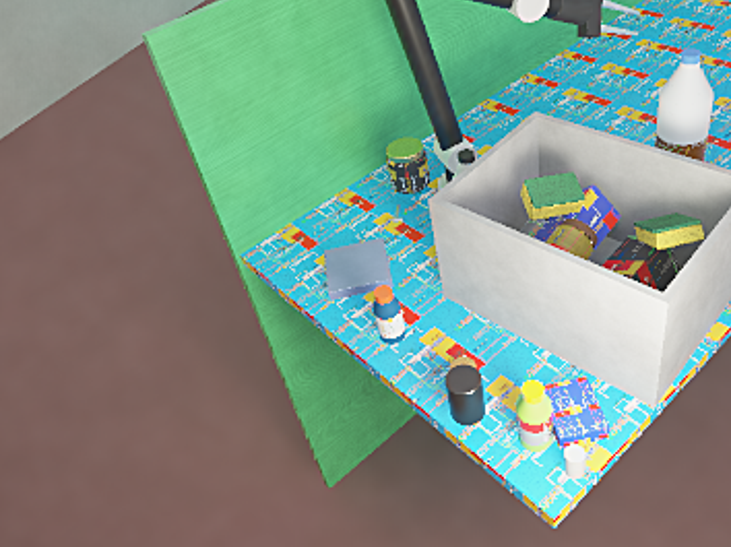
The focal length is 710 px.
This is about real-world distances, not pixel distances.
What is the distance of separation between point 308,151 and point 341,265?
263 mm

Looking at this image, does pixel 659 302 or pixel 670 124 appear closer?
pixel 659 302

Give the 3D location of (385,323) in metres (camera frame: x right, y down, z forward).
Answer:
(0.034, 0.080, 1.170)

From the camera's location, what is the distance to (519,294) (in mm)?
1092

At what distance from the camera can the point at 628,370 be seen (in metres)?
1.014

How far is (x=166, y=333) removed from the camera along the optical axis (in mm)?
2631

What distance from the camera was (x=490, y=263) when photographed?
1.097 meters

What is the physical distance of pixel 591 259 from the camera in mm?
1255

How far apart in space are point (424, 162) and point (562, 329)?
0.532 m

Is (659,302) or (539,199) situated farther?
(539,199)

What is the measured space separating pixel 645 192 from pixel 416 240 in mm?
440

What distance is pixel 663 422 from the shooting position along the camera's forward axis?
199.2cm

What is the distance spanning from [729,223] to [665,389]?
25.8 cm

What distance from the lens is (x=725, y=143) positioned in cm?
142.5

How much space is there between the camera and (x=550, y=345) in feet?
3.667

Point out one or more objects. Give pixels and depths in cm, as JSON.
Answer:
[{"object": "jar", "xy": [407, 166], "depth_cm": 144.0}, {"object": "box", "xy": [577, 413], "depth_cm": 101.0}, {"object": "sponge", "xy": [670, 230], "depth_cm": 103.1}]

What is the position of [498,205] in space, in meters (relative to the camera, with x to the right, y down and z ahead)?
(0.240, -0.123, 1.252)
